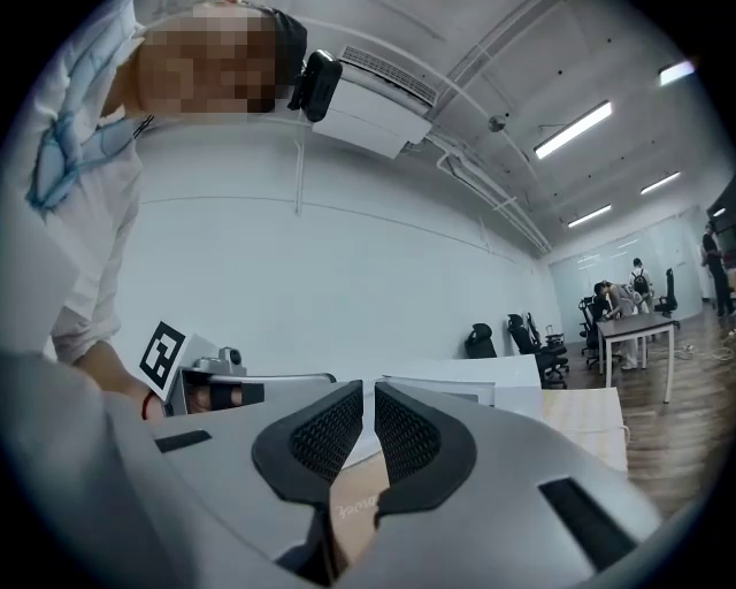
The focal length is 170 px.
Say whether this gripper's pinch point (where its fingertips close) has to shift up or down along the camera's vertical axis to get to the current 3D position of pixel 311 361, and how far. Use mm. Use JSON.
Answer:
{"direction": "down", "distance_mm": 331}

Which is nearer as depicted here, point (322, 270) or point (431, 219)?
point (322, 270)

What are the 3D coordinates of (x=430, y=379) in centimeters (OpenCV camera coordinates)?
(16.5, 22.6, 42.5)

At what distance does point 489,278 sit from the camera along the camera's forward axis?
6.897ft

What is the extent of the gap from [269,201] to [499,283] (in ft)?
9.68

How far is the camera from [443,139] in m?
1.36

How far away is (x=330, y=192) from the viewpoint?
1282 mm

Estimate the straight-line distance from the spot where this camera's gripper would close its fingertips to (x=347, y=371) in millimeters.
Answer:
1005

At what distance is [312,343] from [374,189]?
4.754 ft

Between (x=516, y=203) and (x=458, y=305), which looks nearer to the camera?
(x=458, y=305)

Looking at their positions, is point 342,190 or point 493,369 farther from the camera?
point 342,190

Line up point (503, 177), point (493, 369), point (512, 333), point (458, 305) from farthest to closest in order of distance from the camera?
1. point (503, 177)
2. point (512, 333)
3. point (458, 305)
4. point (493, 369)

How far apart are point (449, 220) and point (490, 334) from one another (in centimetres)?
141.8

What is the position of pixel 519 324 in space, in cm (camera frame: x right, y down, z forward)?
(198.0, 40.3, 185.9)

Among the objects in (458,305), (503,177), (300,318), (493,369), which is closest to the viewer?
(493,369)

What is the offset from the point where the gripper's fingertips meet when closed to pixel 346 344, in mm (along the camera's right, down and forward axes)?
(-131, 258, 945)

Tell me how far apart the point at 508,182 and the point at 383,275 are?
11.785ft

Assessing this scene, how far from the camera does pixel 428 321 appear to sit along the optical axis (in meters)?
1.41

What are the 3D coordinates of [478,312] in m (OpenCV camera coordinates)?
(1.264, 0.206, 1.804)

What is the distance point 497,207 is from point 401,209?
5.750ft

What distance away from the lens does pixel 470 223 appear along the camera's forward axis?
2238mm

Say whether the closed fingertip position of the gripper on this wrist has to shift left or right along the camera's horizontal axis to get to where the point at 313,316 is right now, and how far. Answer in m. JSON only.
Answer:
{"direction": "left", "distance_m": 0.322}

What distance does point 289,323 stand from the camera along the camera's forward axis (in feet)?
3.04

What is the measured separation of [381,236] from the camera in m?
1.40

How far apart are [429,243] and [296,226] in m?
1.25

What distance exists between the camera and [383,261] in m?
1.34

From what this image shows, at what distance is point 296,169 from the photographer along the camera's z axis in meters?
1.18
